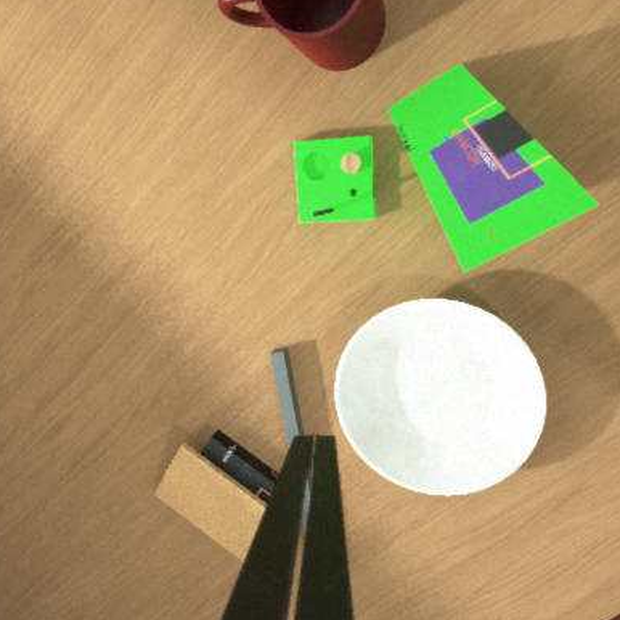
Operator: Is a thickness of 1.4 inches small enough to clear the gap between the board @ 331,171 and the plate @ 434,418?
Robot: yes
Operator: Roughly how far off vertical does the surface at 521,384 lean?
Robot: 53°
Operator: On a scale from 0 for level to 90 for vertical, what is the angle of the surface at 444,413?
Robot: 0°
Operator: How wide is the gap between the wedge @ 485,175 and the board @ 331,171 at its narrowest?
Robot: 0.8 inches
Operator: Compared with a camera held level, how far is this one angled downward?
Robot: 69°
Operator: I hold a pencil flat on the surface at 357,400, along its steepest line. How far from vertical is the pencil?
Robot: 53°
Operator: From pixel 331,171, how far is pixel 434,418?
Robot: 8.4 inches
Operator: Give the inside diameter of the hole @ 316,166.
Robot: 0.9 inches
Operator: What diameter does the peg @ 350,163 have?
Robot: 0.6 inches
